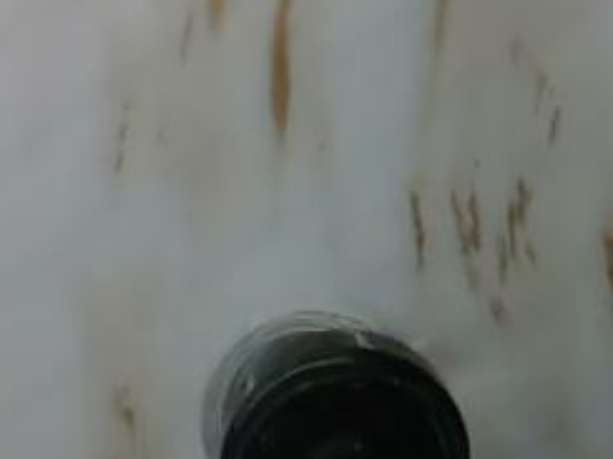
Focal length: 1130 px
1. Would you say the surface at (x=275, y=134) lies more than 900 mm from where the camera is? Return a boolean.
false
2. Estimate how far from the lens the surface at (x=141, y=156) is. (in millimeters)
423
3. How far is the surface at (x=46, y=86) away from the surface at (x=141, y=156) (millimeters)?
45
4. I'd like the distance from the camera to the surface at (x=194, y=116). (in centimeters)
42.3
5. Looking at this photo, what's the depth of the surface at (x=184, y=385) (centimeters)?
41.4
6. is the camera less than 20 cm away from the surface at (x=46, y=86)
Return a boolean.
false
